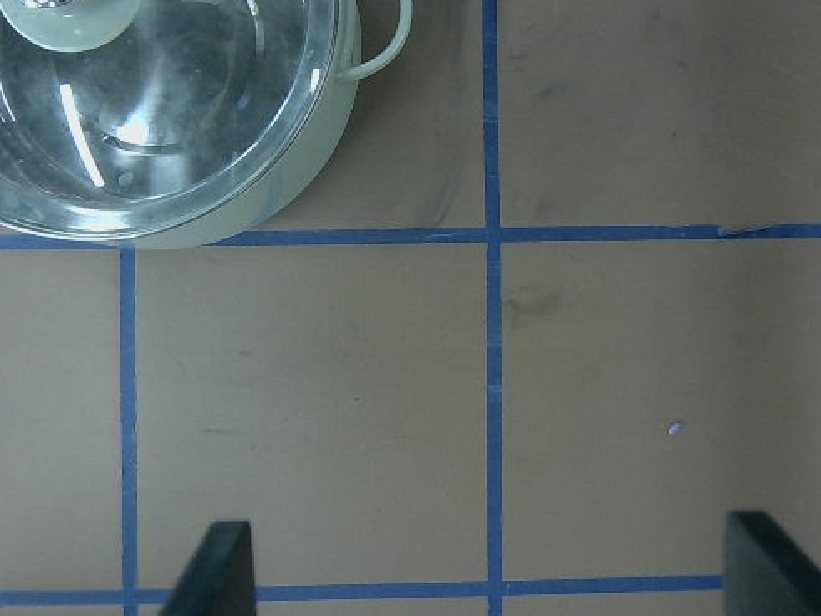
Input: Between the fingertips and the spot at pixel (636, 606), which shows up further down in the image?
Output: The spot at pixel (636, 606) is further down in the image.
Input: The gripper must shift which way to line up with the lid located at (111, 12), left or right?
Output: Left, judging by the image.
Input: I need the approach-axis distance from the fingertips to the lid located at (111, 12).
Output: About 19.9 centimetres along the axis.
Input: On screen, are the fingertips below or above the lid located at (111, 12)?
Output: In the camera image, the fingertips are below the lid located at (111, 12).
